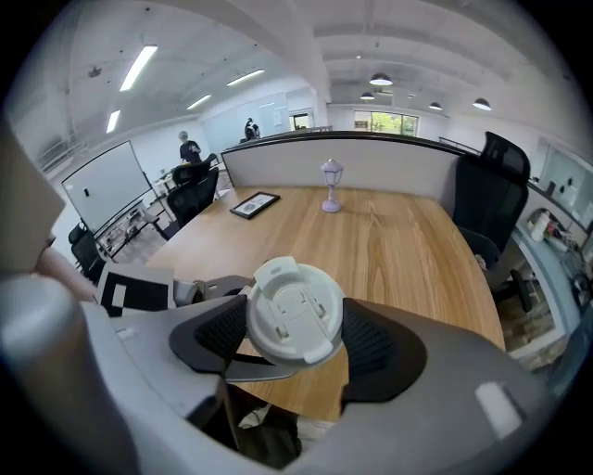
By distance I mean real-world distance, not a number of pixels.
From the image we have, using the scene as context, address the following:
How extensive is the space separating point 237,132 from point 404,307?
625.8cm

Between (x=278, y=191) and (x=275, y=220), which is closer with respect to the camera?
(x=275, y=220)

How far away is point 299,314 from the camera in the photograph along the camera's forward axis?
0.084 meters

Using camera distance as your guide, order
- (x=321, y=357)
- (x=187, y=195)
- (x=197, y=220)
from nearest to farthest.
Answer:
(x=321, y=357), (x=197, y=220), (x=187, y=195)

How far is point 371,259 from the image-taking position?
338 mm

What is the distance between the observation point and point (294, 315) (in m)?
0.084

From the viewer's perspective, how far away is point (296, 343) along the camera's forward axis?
7.4cm

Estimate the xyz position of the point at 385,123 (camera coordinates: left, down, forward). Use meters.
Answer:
(-3.740, -4.477, 4.303)

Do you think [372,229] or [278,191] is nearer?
[372,229]

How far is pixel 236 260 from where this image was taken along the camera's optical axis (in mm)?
395

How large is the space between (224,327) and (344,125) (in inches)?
278.81

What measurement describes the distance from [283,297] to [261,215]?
503mm

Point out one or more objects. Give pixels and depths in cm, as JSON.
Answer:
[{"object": "round white lid", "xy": [294, 311], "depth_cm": 8.6}]

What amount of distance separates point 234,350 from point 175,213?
1098 mm

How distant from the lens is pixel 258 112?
396.6 cm

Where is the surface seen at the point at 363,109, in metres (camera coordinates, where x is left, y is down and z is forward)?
(-2.838, -5.081, 4.353)

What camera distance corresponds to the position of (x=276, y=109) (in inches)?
151.97

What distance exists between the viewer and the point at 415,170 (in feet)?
1.642
